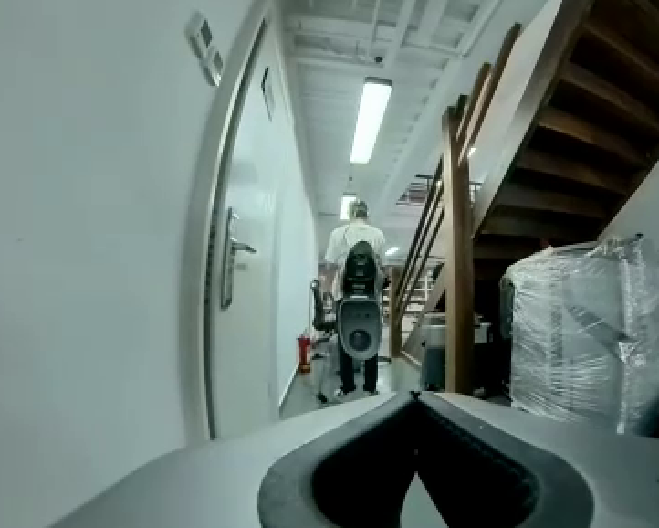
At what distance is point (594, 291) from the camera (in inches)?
36.78

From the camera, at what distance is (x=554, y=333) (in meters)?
1.115

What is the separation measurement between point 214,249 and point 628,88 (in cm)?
302.8

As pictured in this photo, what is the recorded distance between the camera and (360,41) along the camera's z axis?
1.938 m

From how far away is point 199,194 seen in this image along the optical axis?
1064mm

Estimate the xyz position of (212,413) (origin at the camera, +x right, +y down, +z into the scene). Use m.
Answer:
(-0.493, 0.586, 1.057)

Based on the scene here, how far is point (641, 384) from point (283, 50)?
3.290m

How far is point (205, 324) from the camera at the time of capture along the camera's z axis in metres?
1.156

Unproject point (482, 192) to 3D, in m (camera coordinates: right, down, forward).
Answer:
(1.270, -0.622, 2.039)

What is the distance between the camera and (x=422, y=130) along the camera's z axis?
2745mm

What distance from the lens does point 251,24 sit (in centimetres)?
117.2

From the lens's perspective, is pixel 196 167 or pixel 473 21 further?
pixel 473 21

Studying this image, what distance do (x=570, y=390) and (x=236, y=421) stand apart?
5.475ft

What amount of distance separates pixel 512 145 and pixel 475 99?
690 mm

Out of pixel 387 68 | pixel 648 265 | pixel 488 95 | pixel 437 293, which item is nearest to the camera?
pixel 648 265

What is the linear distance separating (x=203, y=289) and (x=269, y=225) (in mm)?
1011

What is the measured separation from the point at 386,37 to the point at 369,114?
768mm

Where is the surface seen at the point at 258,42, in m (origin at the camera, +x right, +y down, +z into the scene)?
(-0.489, -1.253, 1.396)

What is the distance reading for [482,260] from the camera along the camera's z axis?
7.646 feet

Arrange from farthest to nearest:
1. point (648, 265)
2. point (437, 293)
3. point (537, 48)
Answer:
point (437, 293) > point (537, 48) > point (648, 265)

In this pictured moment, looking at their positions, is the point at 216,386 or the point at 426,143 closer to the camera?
the point at 216,386

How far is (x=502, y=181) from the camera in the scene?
179.6 centimetres

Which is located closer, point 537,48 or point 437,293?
point 537,48
